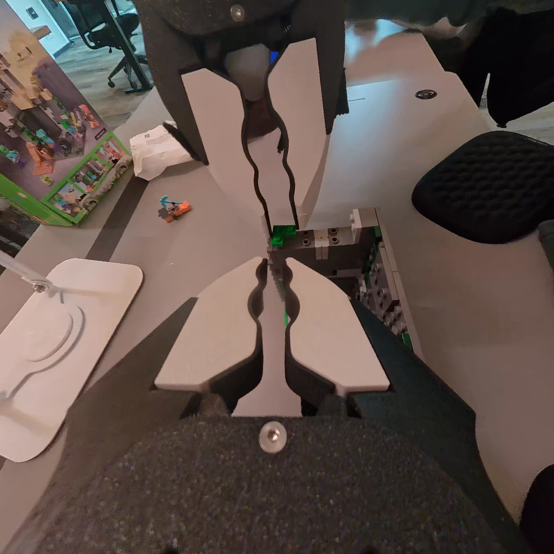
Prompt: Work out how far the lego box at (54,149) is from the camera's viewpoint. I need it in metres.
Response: Depth: 0.363 m.

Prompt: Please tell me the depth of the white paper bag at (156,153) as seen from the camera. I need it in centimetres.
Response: The depth is 40.9 cm.

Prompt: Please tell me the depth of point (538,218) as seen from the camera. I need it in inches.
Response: Estimated at 9.8 in.

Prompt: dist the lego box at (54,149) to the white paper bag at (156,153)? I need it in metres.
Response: approx 0.145 m

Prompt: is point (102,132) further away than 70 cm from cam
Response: Nope

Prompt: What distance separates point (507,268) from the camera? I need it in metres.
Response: Its depth is about 0.241 m.

